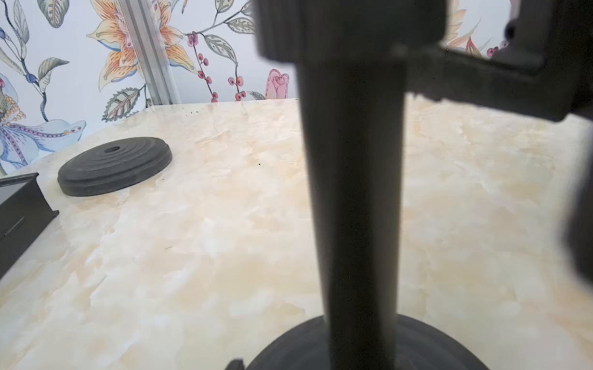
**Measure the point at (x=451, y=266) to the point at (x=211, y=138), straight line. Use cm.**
Somewhere around 33.9cm.

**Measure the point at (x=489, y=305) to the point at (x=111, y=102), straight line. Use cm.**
Somewhere around 64.7cm.

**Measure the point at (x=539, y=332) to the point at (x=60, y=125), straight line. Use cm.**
Somewhere around 62.0cm.

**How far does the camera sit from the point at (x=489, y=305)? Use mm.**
It's about 155mm away.

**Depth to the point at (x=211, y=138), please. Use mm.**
About 436mm from the camera.

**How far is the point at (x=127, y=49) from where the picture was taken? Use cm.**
Somewhere near 63.9cm.

